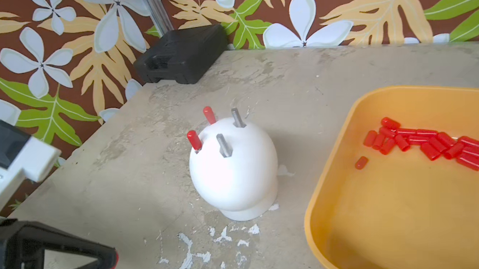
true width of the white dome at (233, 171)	0.108 meters
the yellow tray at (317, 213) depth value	0.257 meters
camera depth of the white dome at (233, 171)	0.273 meters
